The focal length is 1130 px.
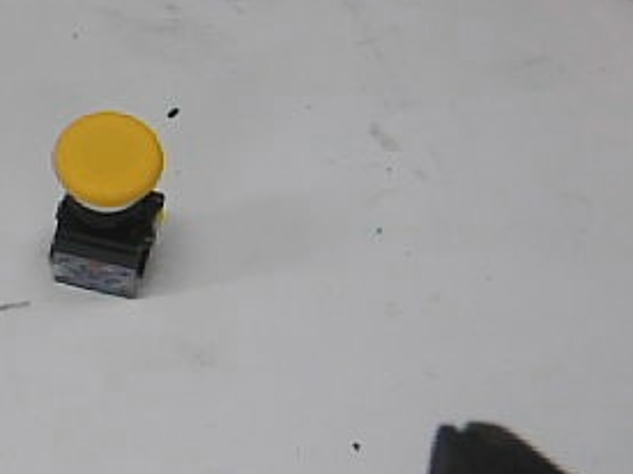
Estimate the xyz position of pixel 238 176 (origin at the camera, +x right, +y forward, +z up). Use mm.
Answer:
(-32, 466, 25)

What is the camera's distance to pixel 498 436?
10.7 centimetres

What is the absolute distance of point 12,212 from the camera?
436 mm

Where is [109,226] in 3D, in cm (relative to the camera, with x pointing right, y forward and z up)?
(-7.3, 39.2, 0.4)

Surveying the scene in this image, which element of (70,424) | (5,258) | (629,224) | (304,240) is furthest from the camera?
(629,224)

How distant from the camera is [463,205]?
47.6 centimetres

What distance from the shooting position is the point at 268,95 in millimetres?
492

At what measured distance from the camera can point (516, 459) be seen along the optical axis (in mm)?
102

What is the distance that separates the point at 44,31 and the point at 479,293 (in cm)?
21.8

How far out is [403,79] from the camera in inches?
20.06

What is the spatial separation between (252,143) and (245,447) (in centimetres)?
13.7

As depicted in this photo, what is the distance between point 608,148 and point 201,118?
0.174 metres

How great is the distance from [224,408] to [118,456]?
0.140ft

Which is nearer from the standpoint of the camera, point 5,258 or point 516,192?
point 5,258

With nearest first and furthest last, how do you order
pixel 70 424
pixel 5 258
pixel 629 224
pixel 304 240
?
pixel 70 424
pixel 5 258
pixel 304 240
pixel 629 224

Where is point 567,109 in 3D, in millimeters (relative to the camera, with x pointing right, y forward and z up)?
(108, 513, 56)

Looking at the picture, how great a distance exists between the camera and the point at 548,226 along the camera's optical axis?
477 millimetres

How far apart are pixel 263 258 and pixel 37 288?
0.089m

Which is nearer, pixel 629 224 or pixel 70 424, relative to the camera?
pixel 70 424

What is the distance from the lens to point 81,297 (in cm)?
42.1

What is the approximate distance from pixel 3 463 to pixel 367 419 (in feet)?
0.428

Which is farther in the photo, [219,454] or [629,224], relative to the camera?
[629,224]

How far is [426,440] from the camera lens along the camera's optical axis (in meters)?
0.414
